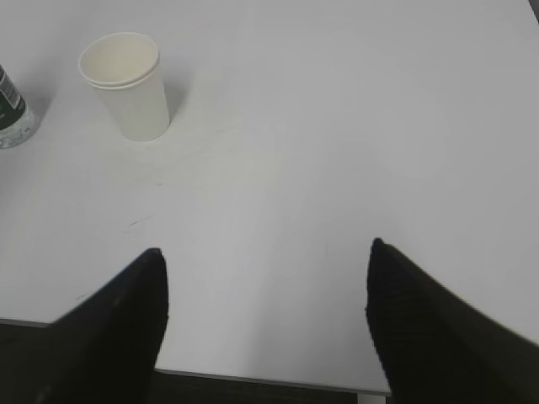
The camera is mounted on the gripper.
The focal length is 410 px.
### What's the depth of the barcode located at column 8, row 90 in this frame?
40.6 centimeters

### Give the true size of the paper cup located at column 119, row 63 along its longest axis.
10.4 centimeters

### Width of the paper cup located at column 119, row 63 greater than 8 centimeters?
No

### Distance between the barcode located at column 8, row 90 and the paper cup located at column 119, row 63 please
11.0 centimeters

